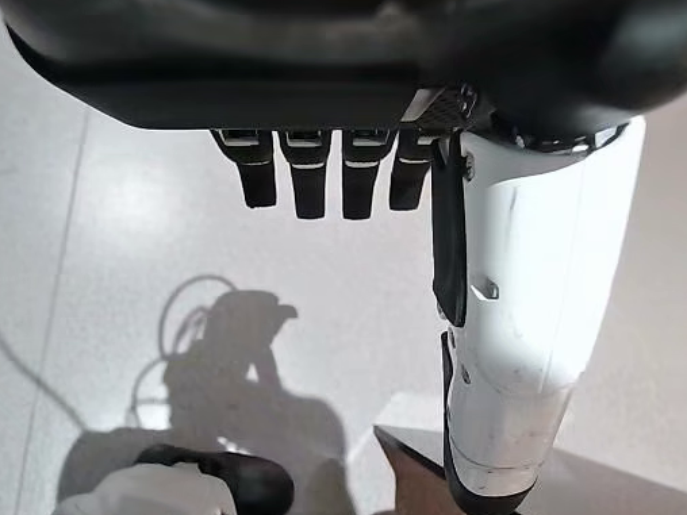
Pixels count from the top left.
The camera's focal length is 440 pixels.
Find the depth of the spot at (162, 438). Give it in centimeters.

Around 48.9 centimeters

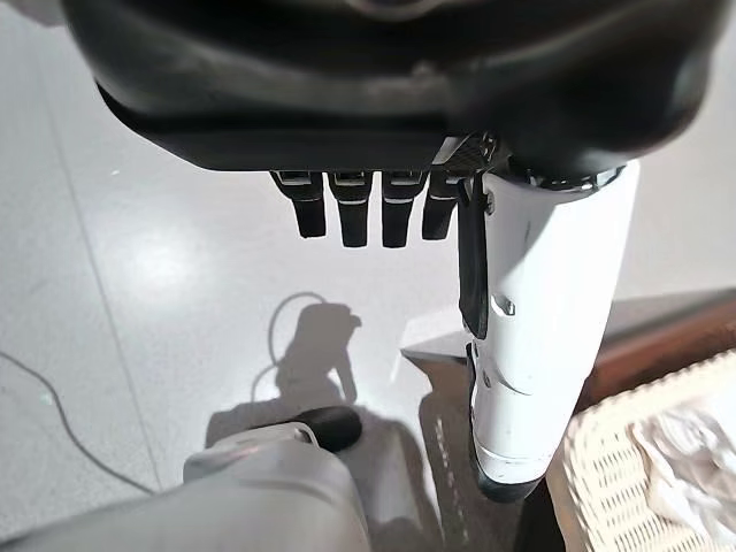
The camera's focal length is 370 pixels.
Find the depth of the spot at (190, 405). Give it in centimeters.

Around 53.9 centimeters

